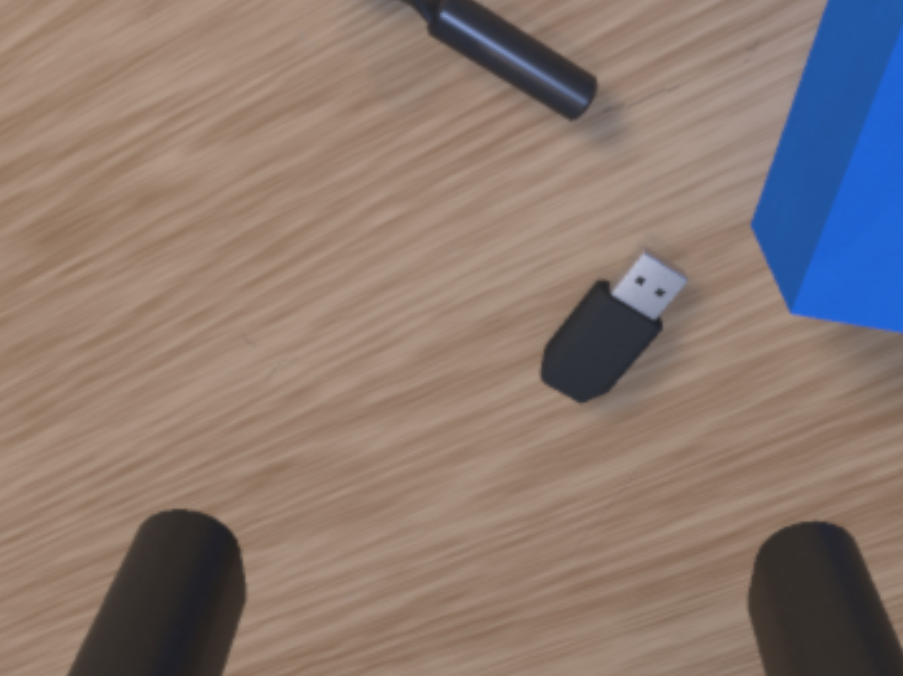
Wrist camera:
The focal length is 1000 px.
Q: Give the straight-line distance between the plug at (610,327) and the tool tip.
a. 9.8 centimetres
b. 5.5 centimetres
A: a. 9.8 centimetres
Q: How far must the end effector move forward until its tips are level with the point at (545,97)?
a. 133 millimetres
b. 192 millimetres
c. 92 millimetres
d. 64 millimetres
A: c. 92 millimetres
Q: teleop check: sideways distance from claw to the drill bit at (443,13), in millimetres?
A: 11 millimetres to the left
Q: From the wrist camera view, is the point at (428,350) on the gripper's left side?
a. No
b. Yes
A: b. Yes
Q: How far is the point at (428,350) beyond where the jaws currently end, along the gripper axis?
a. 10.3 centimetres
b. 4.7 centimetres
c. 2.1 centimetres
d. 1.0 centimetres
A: a. 10.3 centimetres
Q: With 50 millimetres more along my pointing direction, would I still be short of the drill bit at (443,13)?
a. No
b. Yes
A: b. Yes
